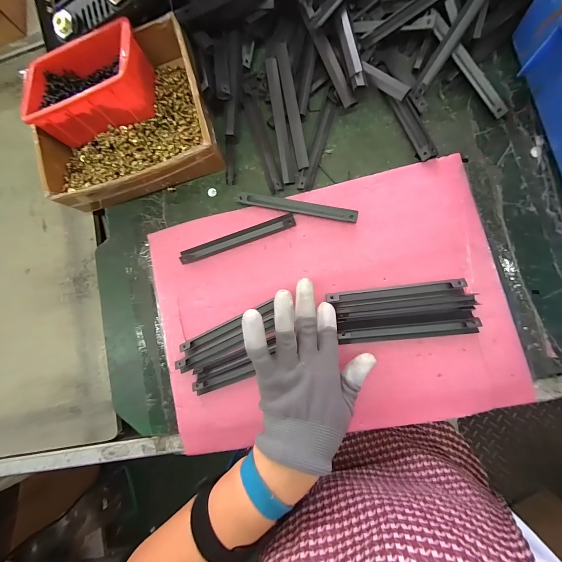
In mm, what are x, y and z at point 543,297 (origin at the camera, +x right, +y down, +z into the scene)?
(278, 18, 280)

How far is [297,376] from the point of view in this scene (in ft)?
0.789

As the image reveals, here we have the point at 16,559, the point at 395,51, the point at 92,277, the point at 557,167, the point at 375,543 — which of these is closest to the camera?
the point at 375,543

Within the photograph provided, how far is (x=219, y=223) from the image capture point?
0.327 meters

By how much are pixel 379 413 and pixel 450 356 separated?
0.323 feet

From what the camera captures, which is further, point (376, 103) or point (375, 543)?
point (376, 103)

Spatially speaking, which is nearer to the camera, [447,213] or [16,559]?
[447,213]

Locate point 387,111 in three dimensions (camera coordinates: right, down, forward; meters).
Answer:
(0.130, -0.206, 0.322)

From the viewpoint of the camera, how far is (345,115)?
1.079 ft

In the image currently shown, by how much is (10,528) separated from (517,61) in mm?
1396

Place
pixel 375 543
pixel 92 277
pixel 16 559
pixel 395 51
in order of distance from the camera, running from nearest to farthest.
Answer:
pixel 375 543
pixel 395 51
pixel 92 277
pixel 16 559

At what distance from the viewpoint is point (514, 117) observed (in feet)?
0.990

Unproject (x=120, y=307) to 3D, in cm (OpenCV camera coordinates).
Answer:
(-21.2, 3.4, 34.8)

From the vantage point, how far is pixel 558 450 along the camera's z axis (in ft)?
2.876

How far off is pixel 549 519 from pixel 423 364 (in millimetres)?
1143

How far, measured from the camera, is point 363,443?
1.082 ft

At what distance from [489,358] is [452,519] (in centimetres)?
15.4

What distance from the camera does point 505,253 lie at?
11.40 inches

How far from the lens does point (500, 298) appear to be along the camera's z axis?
28.3 cm

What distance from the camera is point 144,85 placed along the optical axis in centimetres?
31.4

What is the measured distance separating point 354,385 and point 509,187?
0.913 ft

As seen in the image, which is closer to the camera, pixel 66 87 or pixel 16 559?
pixel 66 87

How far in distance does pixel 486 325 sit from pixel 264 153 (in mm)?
323
